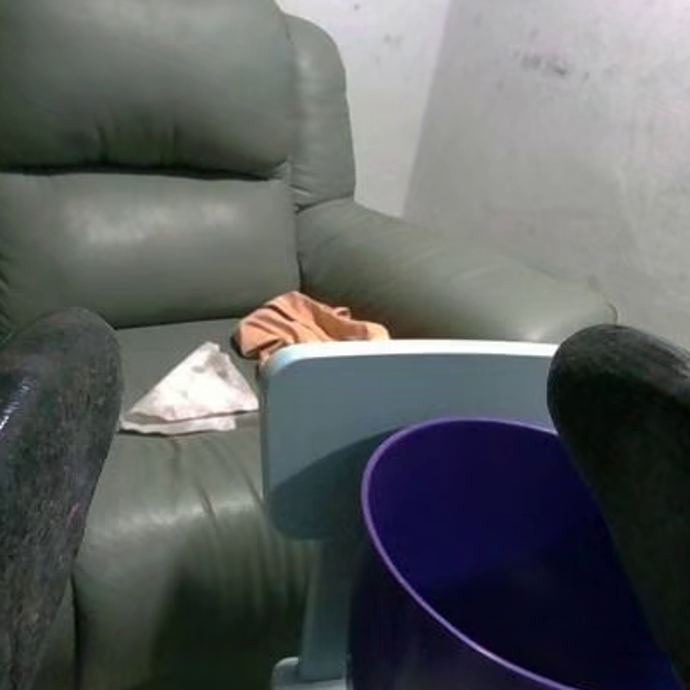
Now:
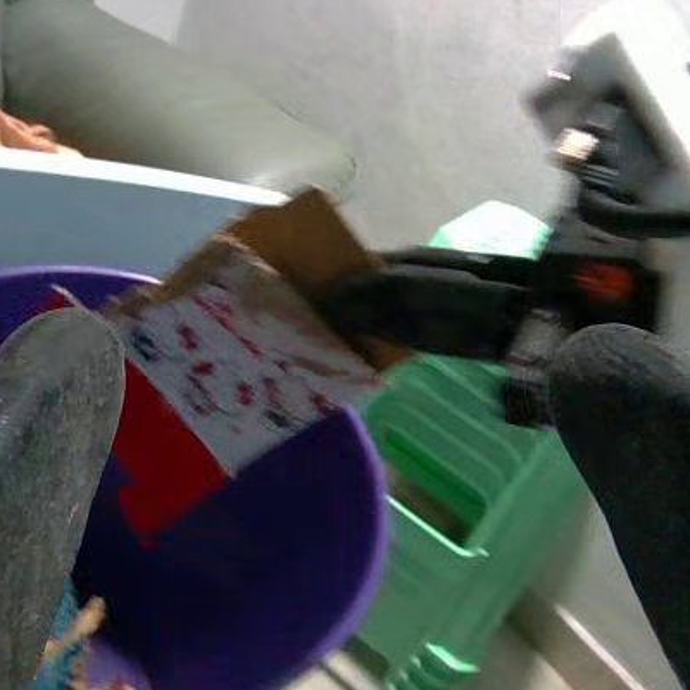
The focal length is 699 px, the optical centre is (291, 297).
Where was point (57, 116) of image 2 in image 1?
[351, 297]
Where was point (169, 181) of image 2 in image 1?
[514, 350]
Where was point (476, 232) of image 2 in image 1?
out of view
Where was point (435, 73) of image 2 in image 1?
[664, 215]
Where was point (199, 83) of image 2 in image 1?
[464, 258]
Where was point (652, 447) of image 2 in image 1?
on the gripper
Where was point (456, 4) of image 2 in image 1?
[674, 154]
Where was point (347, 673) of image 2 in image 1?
out of view
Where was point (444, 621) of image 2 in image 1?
out of view
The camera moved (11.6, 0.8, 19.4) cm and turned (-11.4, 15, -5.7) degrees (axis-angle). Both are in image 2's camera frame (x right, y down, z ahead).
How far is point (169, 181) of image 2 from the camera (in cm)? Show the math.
Match in image 1: (514, 350)
Lens distortion: small
Corrected for the turn = (514, 350) rotated by (11.4, -15, 5.7) degrees = (325, 223)
Disparity in x = 325 - 169 = 156 px
Pixels from centre = 325 - 291 = 34 px
Depth = (focal length * move right - pixels from centre * move ahead) / disparity = (699 * 11.6 - 34 * 19.4) / 156 = (8108.4 - 659.6) / 156 = 7448.8 / 156 = 47.7 cm
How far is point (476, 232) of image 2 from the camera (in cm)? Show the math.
Match in image 1: out of view, so can't triangulate
Estimated depth: about 78.9 cm
